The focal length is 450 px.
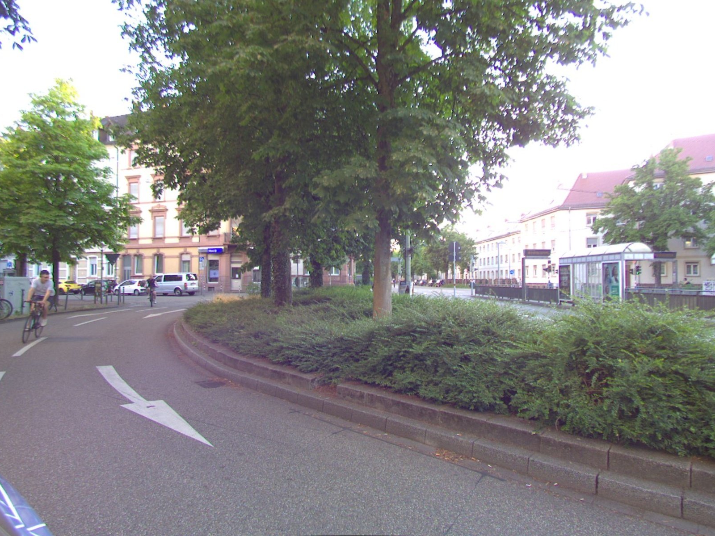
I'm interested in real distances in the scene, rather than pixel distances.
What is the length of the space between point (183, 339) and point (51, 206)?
1650cm

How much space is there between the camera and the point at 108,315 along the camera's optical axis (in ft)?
61.8

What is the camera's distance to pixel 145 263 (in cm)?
4557

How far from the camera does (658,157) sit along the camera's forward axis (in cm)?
4815

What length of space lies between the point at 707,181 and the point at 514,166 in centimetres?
5276

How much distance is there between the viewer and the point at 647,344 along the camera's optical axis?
12.6 ft

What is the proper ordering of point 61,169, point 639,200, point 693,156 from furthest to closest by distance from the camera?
point 693,156 → point 639,200 → point 61,169

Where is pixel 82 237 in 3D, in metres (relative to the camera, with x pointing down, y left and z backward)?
(-1.68, 15.72, -25.36)

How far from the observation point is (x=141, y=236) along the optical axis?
4580 centimetres

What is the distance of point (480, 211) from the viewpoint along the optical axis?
8.67 metres

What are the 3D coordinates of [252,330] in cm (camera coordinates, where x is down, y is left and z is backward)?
(121, 207, -879)

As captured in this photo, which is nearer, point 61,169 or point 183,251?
point 61,169

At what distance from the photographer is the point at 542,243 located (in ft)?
199

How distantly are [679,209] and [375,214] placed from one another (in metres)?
48.4

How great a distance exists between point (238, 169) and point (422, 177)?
18.1ft

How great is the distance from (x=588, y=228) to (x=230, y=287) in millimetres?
42502

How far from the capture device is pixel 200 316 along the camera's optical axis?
11991 mm

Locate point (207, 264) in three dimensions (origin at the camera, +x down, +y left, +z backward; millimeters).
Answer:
(-290, 14535, -43073)

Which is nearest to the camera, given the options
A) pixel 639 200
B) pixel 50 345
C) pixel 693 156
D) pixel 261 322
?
pixel 261 322

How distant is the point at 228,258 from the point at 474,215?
120 feet

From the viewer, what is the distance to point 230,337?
339 inches

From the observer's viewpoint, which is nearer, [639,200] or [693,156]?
[639,200]

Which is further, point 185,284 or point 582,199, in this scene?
point 582,199
